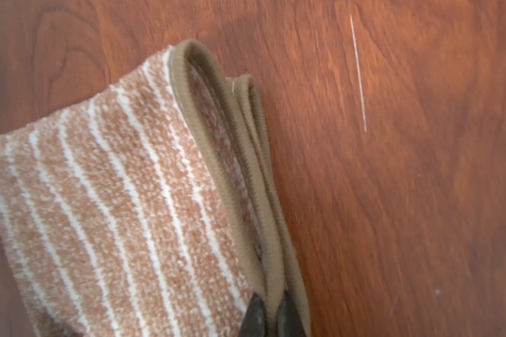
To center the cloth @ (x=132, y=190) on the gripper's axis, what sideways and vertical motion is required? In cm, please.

In the gripper's frame, pointing the fingers straight at the cloth @ (x=132, y=190) calls for a shift of 5.9 cm to the left and 3.2 cm up.

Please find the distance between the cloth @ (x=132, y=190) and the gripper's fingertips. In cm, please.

Right now, the cloth @ (x=132, y=190) is 7.2 cm from the gripper tips.

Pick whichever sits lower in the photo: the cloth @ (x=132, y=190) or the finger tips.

The finger tips are lower in the photo.

